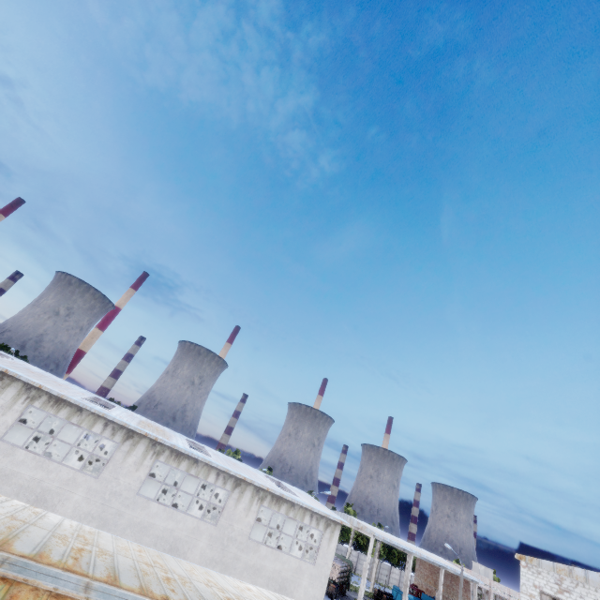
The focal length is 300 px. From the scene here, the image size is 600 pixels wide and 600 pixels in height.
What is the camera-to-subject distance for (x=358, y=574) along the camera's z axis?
2456 inches

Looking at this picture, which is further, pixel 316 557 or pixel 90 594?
pixel 316 557

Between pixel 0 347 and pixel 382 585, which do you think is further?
pixel 382 585

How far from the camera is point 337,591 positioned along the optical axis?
38.2 m

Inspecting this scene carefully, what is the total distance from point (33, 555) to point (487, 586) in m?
66.6

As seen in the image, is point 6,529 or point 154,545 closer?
point 6,529

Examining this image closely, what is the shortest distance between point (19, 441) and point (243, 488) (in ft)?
77.9

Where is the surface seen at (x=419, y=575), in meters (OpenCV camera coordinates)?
(20.82, 47.92, 52.25)

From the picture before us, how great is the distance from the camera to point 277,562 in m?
20.6

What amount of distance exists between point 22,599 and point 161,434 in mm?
18973

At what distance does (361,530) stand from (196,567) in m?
40.4

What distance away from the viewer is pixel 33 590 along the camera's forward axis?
4676mm

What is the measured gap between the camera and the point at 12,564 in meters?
4.99

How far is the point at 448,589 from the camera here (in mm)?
47500

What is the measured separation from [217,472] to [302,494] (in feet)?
34.9

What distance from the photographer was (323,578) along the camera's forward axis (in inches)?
848

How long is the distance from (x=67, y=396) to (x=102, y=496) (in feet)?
20.7

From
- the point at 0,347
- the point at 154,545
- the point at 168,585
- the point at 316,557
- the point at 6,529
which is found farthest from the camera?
the point at 0,347

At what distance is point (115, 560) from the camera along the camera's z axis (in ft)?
24.7

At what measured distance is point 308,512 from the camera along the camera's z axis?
22.6 metres

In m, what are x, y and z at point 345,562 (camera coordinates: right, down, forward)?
(6.27, 36.14, 41.38)

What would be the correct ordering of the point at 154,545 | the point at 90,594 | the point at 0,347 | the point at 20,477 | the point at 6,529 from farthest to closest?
the point at 0,347
the point at 154,545
the point at 20,477
the point at 6,529
the point at 90,594

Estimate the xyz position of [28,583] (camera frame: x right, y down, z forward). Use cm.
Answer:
(-430, 449, 475)
